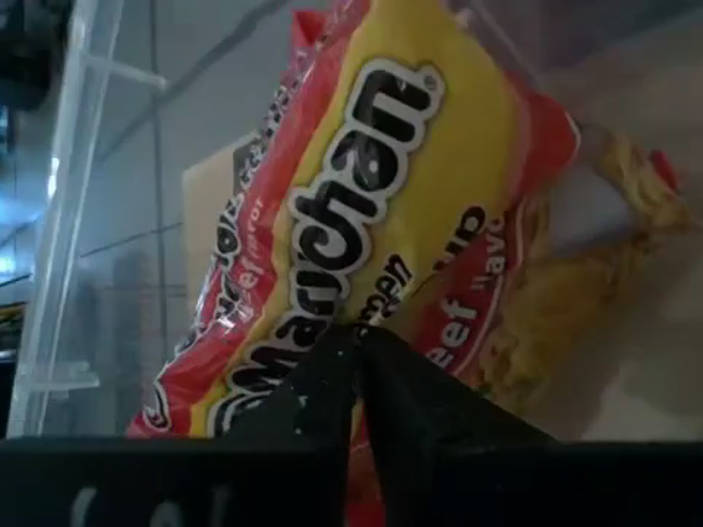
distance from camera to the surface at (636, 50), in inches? 6.1 in.
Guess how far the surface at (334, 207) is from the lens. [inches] 4.0 in.
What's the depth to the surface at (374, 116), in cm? 9.9 cm.
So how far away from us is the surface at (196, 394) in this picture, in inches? 4.5 in.
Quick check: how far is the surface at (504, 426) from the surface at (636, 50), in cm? 14.4 cm.
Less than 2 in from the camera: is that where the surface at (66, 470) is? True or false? True.
